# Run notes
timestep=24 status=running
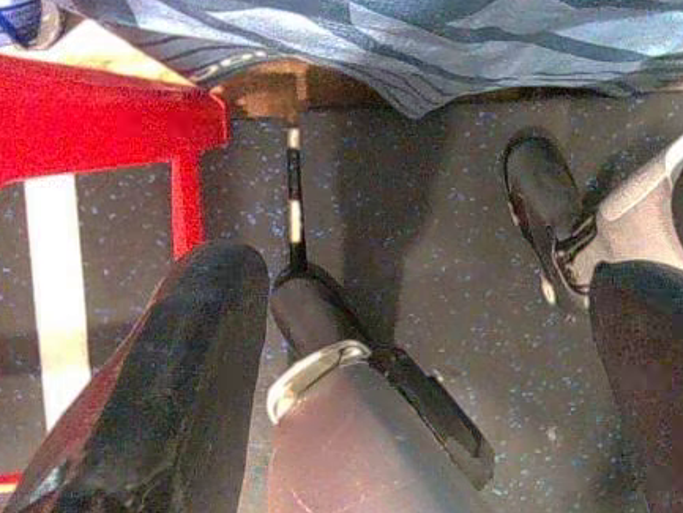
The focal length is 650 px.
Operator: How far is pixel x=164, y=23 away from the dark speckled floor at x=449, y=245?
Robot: 40.2 cm
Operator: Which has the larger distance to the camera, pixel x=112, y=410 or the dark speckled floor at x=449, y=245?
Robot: the dark speckled floor at x=449, y=245
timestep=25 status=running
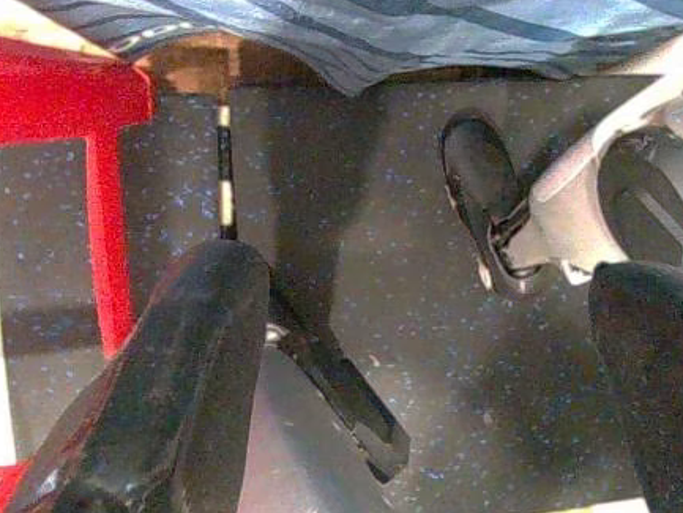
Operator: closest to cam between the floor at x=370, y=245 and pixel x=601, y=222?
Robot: pixel x=601, y=222
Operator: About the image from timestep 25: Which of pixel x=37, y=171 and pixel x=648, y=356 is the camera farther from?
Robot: pixel x=37, y=171
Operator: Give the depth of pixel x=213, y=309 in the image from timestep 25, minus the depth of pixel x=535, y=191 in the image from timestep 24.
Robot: -55.3 cm
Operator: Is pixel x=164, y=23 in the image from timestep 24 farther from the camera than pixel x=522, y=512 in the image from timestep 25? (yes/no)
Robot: no
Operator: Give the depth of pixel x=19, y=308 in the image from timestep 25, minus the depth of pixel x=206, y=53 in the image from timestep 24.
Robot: 14.3 cm
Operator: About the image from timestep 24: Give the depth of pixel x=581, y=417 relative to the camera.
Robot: 71.2 cm
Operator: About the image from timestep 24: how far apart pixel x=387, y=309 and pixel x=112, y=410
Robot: 62.8 cm
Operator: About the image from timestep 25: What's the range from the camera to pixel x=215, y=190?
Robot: 64.5 cm
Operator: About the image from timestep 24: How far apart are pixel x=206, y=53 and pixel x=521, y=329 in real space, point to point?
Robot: 43.4 cm
